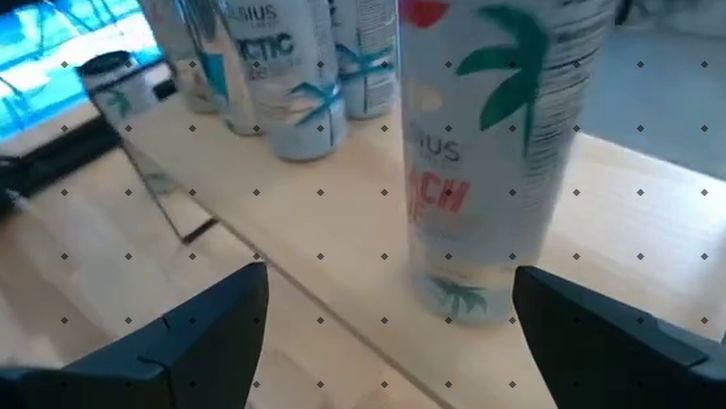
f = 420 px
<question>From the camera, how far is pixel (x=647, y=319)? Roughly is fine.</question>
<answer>~7 cm</answer>
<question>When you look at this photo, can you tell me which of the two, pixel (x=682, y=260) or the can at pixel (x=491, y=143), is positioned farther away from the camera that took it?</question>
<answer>Pixel (x=682, y=260)</answer>
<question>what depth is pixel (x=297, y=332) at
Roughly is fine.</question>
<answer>~36 cm</answer>
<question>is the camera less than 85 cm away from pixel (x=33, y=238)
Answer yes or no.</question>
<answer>Yes</answer>
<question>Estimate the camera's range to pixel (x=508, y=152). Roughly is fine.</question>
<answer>~12 cm</answer>
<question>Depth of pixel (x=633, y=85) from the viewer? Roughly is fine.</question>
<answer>~197 cm</answer>
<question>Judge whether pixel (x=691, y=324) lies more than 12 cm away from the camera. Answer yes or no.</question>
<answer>Yes</answer>
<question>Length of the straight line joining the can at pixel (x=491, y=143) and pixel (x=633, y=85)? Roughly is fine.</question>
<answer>~229 cm</answer>
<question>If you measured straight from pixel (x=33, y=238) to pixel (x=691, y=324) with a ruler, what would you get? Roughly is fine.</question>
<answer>~60 cm</answer>
